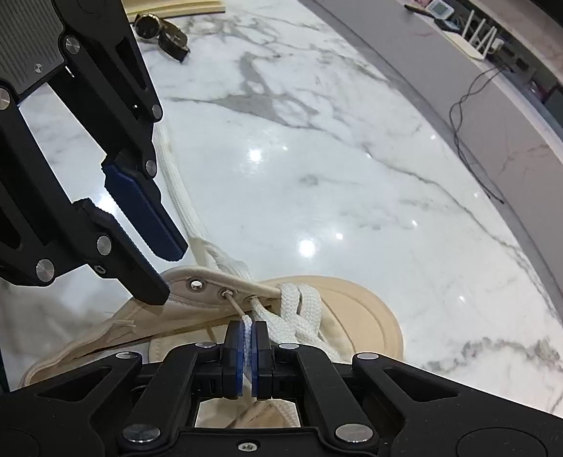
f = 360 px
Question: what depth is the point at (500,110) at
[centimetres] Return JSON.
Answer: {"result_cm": 119.8}

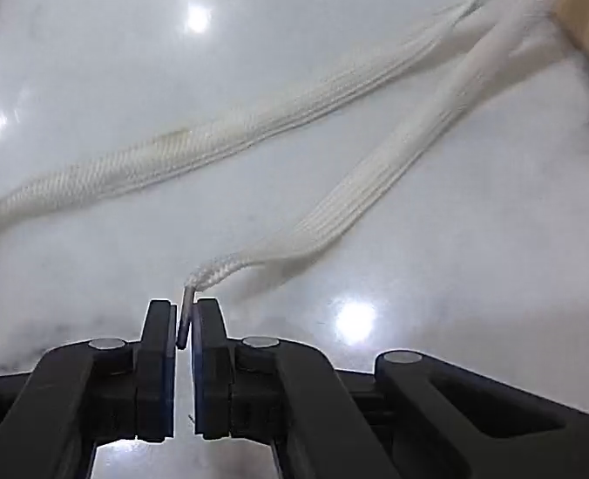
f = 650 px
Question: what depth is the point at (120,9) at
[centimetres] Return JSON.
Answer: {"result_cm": 24.7}

